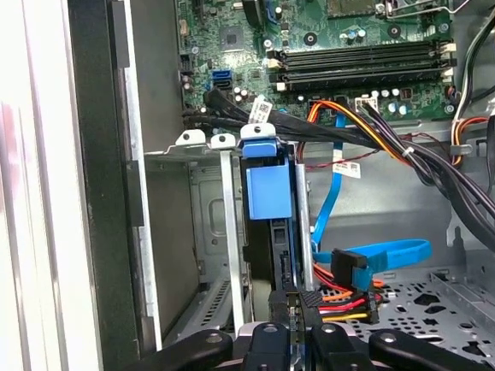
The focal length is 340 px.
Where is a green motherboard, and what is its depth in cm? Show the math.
Location: (320, 20)
Opposite edges: (179, 44), (436, 44)
Apparent size = 436 - 179 = 257 px
True size ≈ 22.7 cm
Depth = focal length * true size / apparent size = 340 * 22.7 / 257 = 30.0 cm
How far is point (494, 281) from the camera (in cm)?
26.9
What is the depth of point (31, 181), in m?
0.34
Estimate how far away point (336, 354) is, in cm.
9.4
